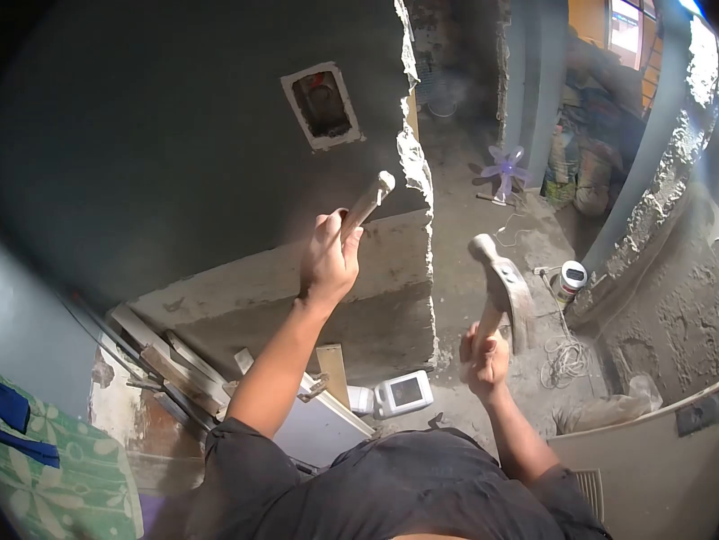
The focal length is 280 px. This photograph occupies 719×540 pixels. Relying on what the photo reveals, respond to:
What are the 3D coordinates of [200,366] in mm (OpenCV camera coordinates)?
(-594, 343, 854)

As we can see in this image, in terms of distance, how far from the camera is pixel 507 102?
150.6 centimetres

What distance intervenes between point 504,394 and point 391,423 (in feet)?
3.967

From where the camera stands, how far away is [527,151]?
1.659 metres

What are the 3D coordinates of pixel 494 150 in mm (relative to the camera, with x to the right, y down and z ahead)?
(1005, -920, 1778)

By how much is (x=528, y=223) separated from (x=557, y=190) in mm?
511

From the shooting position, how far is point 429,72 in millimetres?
2603

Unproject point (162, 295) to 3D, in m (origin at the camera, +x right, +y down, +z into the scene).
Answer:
(-0.527, 0.059, 0.595)

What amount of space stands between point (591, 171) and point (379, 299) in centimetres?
216.7

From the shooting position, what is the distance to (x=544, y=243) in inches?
65.68

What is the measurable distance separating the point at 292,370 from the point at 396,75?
40.8 centimetres

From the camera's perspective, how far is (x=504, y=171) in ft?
5.918

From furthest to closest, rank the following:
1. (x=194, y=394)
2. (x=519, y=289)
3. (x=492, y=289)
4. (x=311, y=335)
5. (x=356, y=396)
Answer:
(x=356, y=396), (x=194, y=394), (x=311, y=335), (x=492, y=289), (x=519, y=289)

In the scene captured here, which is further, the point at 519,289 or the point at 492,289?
the point at 492,289

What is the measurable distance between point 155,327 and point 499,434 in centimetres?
100.0

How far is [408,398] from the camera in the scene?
1.300 metres

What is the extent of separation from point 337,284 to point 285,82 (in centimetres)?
27.0

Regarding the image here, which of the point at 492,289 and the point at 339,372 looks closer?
the point at 492,289

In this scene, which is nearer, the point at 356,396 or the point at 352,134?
the point at 352,134

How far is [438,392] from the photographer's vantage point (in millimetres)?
1403

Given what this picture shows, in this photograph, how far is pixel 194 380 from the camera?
820mm

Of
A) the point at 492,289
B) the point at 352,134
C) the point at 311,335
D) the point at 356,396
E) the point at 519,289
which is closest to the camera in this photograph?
the point at 519,289

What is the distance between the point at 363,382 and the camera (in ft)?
4.835
